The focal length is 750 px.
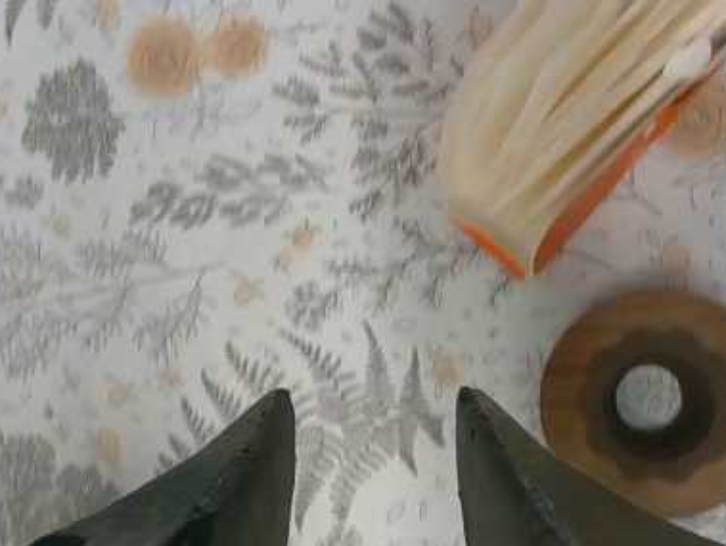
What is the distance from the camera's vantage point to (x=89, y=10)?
401 millimetres

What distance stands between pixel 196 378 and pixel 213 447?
11.17 inches

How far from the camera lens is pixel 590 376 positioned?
321 mm

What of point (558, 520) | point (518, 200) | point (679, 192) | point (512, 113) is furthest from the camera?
point (679, 192)

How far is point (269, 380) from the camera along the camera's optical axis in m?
0.377

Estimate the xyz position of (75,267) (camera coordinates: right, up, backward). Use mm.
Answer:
(-151, 3, -399)

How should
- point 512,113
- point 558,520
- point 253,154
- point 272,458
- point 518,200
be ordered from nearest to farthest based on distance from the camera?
1. point 558,520
2. point 272,458
3. point 512,113
4. point 518,200
5. point 253,154

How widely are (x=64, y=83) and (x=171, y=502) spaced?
1.198 ft

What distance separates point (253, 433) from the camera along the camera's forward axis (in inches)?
4.52

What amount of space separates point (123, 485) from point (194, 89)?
8.23 inches

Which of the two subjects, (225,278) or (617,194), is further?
(225,278)

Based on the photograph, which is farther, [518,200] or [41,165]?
[41,165]

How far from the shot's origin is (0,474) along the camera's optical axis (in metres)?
0.405

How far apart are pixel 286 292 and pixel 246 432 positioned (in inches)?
10.23

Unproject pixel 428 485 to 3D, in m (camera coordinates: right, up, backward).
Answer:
(0.032, -0.104, -0.360)

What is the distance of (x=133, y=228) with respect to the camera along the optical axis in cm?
39.3

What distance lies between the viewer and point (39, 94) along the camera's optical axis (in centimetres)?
40.5

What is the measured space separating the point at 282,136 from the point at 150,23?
0.305 ft

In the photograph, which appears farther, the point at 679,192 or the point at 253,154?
the point at 253,154

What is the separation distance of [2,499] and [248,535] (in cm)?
36.9

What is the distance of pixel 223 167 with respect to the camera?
1.261 feet

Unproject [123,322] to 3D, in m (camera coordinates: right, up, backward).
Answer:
(-0.125, -0.026, -0.393)

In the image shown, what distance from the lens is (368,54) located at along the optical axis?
1.218ft
